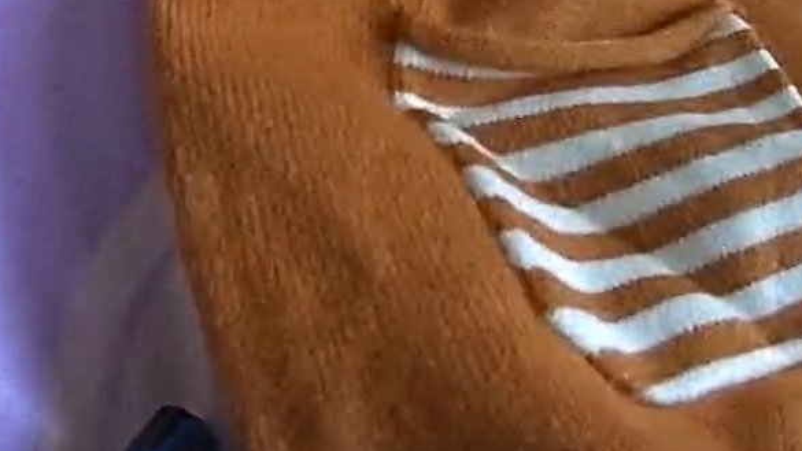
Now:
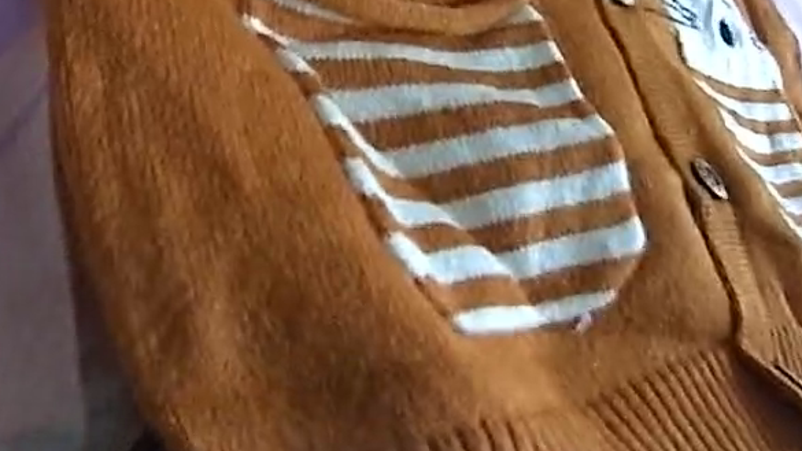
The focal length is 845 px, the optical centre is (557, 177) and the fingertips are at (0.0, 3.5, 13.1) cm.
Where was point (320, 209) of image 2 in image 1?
[466, 289]
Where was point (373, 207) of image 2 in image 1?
[533, 281]
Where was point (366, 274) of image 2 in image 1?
[520, 355]
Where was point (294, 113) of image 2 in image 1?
[438, 189]
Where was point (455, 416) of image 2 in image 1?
out of view
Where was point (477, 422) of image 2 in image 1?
out of view
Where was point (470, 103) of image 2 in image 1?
[669, 136]
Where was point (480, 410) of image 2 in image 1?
out of view
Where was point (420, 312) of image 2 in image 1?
[589, 390]
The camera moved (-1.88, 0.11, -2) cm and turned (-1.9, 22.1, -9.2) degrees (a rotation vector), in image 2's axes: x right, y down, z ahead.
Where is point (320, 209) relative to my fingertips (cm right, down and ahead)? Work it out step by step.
Match in image 1: (466, 289)
Lens distortion: small
Without the rotation = (466, 289) rotated by (1.9, -22.1, 9.2) degrees = (88, 227)
Shift in x = 88 - 320 = -232 px
Pixels from centre = 88 - 557 = -469 px
Depth = (focal length · move right - pixels from centre · move ahead) / shift = (845 · (-1.88) - (-469) · (-2)) / (-232) = (-1588.6 - 938) / (-232) = -2526.6 / (-232) = 10.9 cm
Right of the camera = (x - centre x) · depth / focal length = (320 - 557) · 10.9 / 845 = -3.1 cm
Down from the camera = (y - centre y) · depth / focal length = (209 - 177) · 10.9 / 845 = 0.4 cm
Offset = (right, down, depth) - fingertips = (-3.1, 0.4, 10.9) - (0.0, 3.5, 13.1) = (-3.1, -3.1, -2.2) cm
Between the fingers? no
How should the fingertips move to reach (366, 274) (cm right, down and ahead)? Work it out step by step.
Match in image 1: (520, 355)
Lens distortion: small
Without the rotation = (520, 355) rotated by (1.9, -22.1, 9.2) degrees = (143, 306)
Shift in x = 143 - 366 = -223 px
Pixels from centre = 143 - 557 = -414 px
Depth = (focal length · move right - pixels from centre · move ahead) / shift = (845 · (-1.88) - (-414) · (-2)) / (-223) = (-1588.6 - 828) / (-223) = -2416.6 / (-223) = 10.8 cm
Right of the camera = (x - centre x) · depth / focal length = (366 - 557) · 10.8 / 845 = -2.4 cm
Down from the camera = (y - centre y) · depth / focal length = (274 - 177) · 10.8 / 845 = 1.2 cm
Offset = (right, down, depth) - fingertips = (-2.4, 1.2, 10.8) - (0.0, 3.5, 13.1) = (-2.4, -2.3, -2.3) cm
Between the fingers? no
